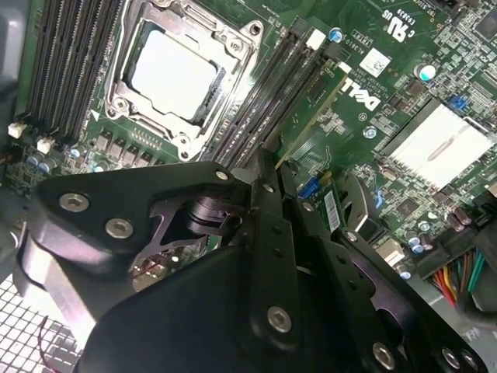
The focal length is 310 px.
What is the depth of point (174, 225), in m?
0.11
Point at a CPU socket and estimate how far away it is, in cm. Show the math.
Pixel: (180, 64)
Edge pixels: (112, 59), (233, 94)
Apparent size = sqrt((233 - 112)^2 + (94 - 59)^2) = 126 px
Physical size ≈ 7.7 cm
Depth = focal length * physical size / apparent size = 310 * 7.7 / 126 = 18.9 cm
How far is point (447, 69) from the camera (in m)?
0.17
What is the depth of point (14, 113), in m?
0.22
